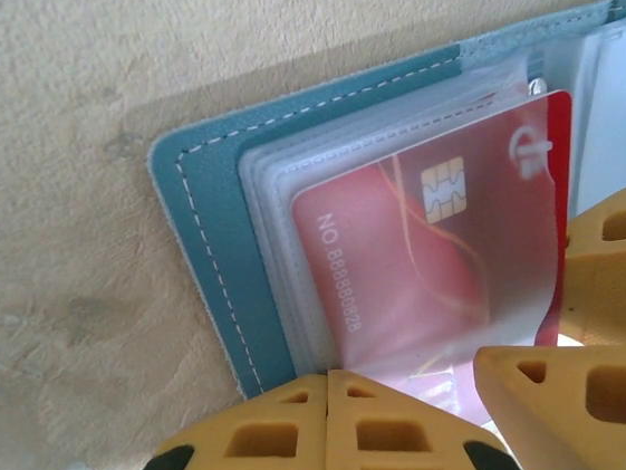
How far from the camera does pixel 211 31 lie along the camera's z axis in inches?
2.52

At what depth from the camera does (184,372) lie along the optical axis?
0.279 feet

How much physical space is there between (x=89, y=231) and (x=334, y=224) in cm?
3.8

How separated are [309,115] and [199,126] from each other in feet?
0.060

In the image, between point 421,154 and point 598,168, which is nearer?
point 421,154

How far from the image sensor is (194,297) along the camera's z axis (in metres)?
0.080

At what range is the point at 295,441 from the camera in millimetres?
73

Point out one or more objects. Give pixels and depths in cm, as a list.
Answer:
- card holder (209, 247): 7.2 cm

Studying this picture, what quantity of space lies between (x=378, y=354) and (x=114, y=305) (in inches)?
2.02

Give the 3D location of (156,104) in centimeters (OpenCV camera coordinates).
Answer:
(-2.3, -1.9, 6.4)

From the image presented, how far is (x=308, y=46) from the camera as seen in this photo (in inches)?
2.82

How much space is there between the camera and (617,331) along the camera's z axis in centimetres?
10.0

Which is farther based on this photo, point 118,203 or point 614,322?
point 614,322

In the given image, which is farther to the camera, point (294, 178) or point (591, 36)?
point (591, 36)

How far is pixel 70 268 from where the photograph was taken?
0.222ft

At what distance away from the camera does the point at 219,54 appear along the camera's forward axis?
6.6 cm

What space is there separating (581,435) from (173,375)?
71mm

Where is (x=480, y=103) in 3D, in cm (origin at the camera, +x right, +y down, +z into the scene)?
(2.9, -2.3, 7.5)
